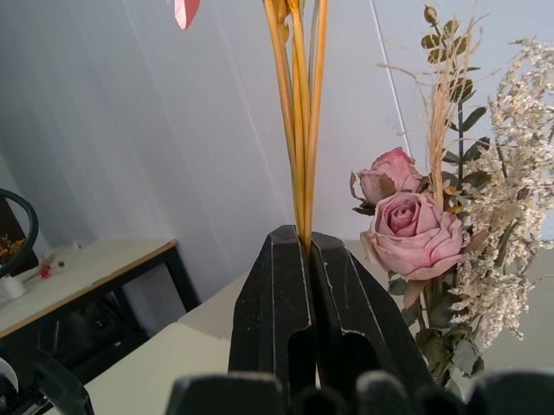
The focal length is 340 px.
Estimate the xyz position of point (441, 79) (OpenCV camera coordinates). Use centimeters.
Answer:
(9.3, -7.0, 18.5)

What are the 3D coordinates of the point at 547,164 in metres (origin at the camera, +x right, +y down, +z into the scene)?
(0.123, -0.019, 0.151)

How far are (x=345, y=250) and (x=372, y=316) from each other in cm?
1.9

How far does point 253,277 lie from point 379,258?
13.2 centimetres

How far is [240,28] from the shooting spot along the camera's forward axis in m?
0.777

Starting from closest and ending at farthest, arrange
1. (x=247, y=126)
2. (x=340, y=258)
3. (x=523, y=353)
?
(x=340, y=258) → (x=523, y=353) → (x=247, y=126)

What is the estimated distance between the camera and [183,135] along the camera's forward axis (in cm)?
107.6

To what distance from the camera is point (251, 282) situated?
0.071m

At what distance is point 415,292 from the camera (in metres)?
0.189

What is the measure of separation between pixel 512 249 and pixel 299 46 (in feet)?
0.503

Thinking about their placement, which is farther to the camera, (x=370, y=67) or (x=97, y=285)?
(x=97, y=285)

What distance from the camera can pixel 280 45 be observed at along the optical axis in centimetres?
8.0

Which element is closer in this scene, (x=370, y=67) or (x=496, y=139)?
(x=496, y=139)

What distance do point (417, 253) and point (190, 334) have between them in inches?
23.55

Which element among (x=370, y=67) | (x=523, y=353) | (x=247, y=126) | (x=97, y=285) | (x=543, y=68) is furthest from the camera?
(x=97, y=285)

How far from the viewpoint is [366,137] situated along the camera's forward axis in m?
0.672

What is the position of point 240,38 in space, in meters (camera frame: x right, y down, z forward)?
(-0.075, -0.391, 0.787)

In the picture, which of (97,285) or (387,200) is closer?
(387,200)

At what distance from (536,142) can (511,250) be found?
0.052 metres

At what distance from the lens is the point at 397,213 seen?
180mm

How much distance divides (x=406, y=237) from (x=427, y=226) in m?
0.012

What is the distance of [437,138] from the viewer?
187mm

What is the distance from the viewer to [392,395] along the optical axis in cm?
4.8
